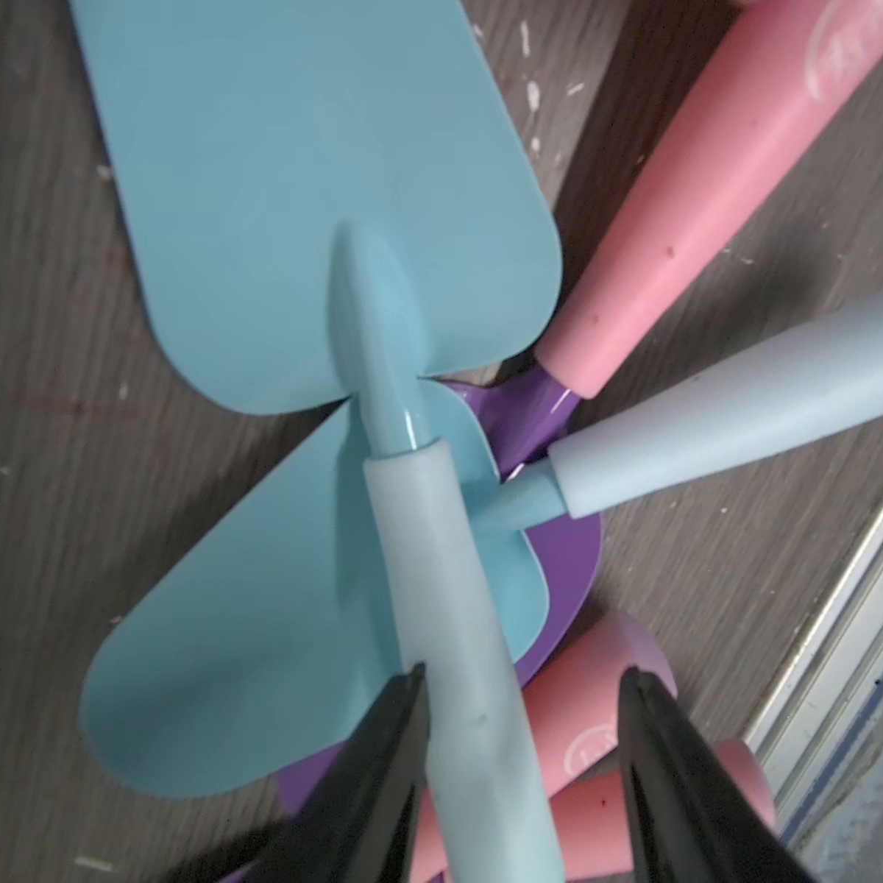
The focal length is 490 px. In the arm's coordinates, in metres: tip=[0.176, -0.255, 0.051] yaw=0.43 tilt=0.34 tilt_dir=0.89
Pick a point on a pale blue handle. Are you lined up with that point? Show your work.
Pale blue handle: pixel (466, 649)
Going straight down, the gripper lands at: (514, 704)
Offset right in the image ≈ -0.009 m
Offset up in the image ≈ 0.015 m
Image right, in the arm's axes = (cos(yaw), sin(yaw)) = (cos(0.43), sin(0.43)) = (0.909, 0.417)
Image up, in the arm's axes = (-sin(yaw), cos(yaw)) = (-0.417, 0.909)
Move = offset right * image right + offset up * image up = -0.009 * (0.909, 0.417) + 0.015 * (-0.417, 0.909) = (-0.014, 0.010) m
New position = tip + move = (0.176, -0.255) + (-0.014, 0.010) = (0.162, -0.245) m
Length of the move = sqrt((-0.014)^2 + 0.010^2) = 0.017 m
Lined up (within 0.02 m)? 0.017 < 0.02, so yes
